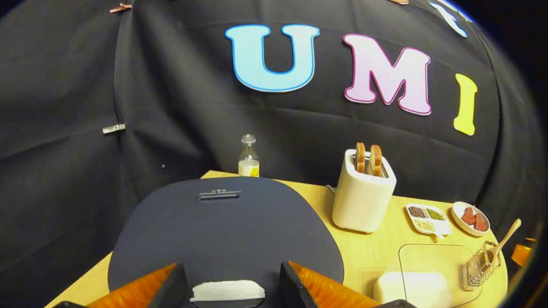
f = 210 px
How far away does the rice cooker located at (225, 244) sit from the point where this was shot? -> Looks like 6.3 inches.
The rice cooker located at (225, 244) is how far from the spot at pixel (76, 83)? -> Roughly 32.3 inches.
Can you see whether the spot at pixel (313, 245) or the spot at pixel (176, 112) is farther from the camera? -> The spot at pixel (176, 112) is the farther one.
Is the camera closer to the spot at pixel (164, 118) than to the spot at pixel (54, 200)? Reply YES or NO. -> NO
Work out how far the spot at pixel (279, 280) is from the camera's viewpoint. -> That's 4.9 inches.
